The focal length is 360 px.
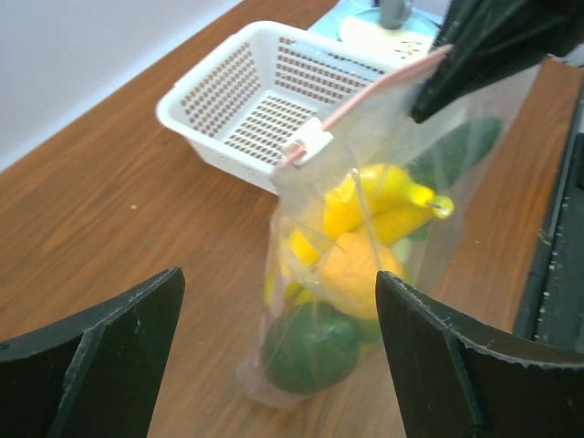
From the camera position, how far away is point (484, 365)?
0.220 feet

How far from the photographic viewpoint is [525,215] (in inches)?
19.67

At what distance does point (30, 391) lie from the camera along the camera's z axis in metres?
0.064

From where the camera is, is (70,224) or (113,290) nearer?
(113,290)

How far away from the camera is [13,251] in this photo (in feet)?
1.460

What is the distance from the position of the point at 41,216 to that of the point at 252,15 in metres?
0.574

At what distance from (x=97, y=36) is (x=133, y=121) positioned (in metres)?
0.140

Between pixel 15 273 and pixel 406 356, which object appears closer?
pixel 406 356

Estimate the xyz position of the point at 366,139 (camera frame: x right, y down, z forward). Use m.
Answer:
(0.031, -0.038, 0.164)

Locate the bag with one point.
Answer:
(364, 265)

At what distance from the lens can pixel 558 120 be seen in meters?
0.610

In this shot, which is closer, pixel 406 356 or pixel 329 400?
pixel 406 356

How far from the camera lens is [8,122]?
1.636 feet

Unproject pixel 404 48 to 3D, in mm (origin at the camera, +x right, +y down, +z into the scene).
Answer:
(209, -338, 690)

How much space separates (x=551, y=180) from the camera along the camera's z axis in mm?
537

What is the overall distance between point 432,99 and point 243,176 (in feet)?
1.138

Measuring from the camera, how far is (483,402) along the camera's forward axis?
6.7 centimetres

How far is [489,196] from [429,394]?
0.496 meters
